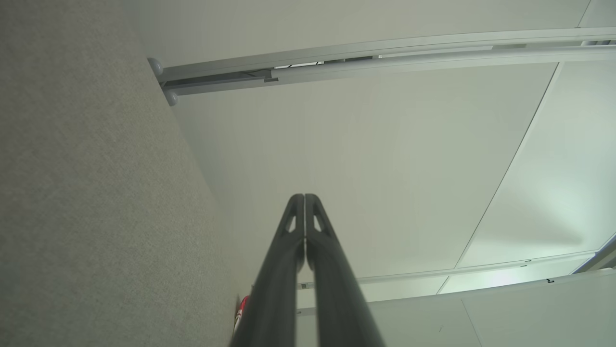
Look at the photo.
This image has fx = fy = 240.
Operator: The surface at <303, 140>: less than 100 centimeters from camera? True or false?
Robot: True
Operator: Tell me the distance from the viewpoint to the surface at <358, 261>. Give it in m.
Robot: 1.088 meters
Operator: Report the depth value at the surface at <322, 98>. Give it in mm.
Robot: 612 millimeters
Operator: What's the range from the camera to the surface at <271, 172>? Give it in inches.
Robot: 29.6 inches
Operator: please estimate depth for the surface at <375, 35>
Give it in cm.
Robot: 52.1 centimeters
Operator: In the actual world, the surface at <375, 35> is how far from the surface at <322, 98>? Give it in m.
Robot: 0.183 meters
